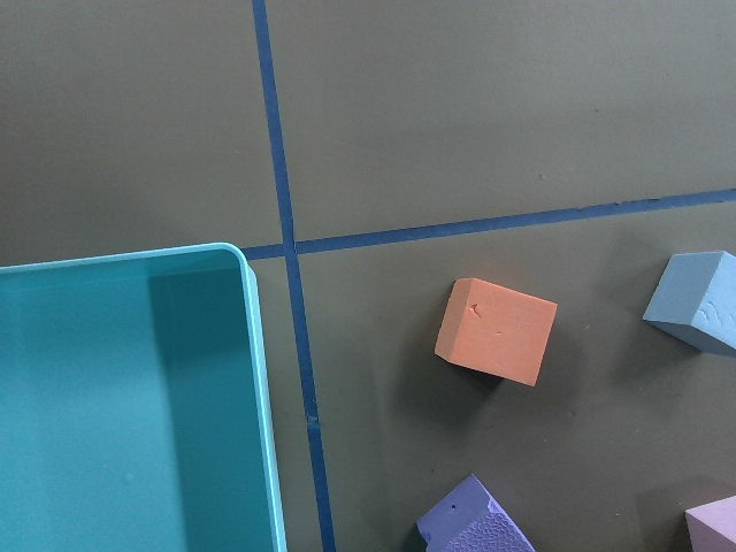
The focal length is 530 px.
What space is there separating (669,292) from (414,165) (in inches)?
8.76

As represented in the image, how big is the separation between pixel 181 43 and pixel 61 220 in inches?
6.39

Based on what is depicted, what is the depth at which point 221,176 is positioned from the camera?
0.411 metres

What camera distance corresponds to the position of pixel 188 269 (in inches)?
15.27

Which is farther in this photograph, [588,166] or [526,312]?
[588,166]

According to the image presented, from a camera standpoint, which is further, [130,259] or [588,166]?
[588,166]

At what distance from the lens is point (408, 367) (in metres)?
0.421

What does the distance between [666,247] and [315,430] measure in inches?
12.58

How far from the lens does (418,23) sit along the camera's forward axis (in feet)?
1.390

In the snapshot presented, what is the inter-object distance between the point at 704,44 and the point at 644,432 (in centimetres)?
32.5

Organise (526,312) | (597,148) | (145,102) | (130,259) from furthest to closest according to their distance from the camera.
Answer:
(597,148)
(145,102)
(526,312)
(130,259)

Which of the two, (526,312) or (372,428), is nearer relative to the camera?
(526,312)

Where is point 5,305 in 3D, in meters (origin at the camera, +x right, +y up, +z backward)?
(-0.271, -0.020, -0.397)

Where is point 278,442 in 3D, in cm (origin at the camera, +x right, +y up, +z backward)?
(-6.9, -12.6, -41.3)

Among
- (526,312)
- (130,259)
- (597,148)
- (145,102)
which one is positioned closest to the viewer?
(130,259)

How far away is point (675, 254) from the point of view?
1.424 feet

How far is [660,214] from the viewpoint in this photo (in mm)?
437

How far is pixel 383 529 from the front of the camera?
0.418 m

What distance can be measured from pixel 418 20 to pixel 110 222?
28.5 cm

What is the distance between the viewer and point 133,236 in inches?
15.97

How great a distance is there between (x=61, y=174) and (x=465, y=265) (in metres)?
0.316

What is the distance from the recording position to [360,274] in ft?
1.372

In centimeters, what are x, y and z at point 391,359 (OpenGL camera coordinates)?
(1.8, -6.3, -42.0)
